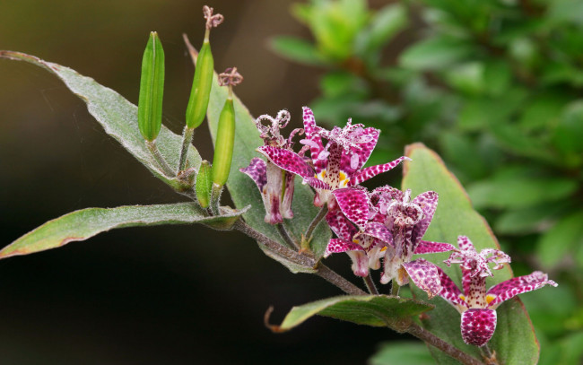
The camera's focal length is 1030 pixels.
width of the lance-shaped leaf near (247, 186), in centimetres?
2.6 cm
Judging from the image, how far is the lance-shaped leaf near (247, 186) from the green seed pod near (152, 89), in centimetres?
4.3 cm
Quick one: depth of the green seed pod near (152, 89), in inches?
8.8 in
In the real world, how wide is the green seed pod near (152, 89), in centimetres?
0.5 cm
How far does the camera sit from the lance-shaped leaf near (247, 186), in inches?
10.1 in
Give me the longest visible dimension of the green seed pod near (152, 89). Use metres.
0.024 m
